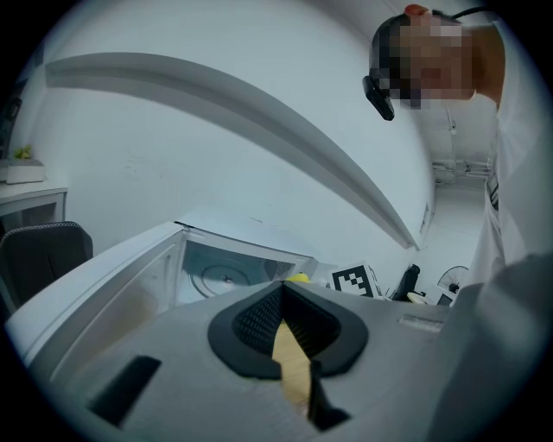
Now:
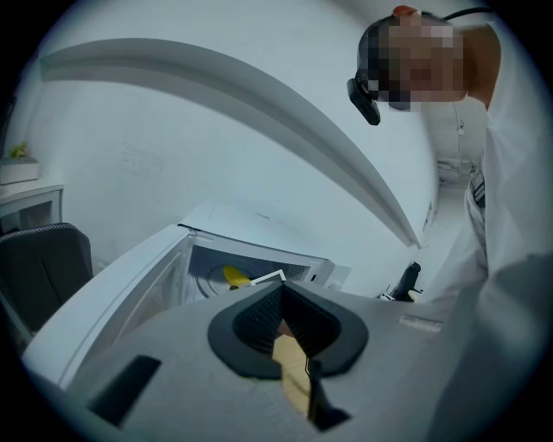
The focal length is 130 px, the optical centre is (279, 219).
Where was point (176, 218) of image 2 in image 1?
[172, 218]
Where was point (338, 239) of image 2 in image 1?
[332, 242]
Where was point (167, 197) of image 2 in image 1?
[166, 201]
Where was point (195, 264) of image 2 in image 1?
[190, 263]
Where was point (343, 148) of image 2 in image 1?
[333, 154]
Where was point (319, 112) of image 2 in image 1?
[307, 121]
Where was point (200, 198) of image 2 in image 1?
[198, 202]
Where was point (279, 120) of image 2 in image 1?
[271, 129]
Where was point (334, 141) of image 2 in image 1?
[324, 147]
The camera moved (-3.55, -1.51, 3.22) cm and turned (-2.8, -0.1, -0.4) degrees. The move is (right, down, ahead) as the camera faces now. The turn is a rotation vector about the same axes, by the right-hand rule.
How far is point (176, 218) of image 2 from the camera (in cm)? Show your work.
Same point in image 1: (172, 218)
Lens distortion: too large to triangulate
Depth by eye ≈ 48.8 cm
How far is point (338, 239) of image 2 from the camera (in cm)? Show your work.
Same point in image 1: (332, 242)
Lens distortion: small
Corrected for the turn = (332, 242) rotated by (2.8, 0.1, 0.4) degrees = (332, 236)
Shift in x = 332 - 338 = -6 px, too small to triangulate
Depth by eye ≈ 89.8 cm
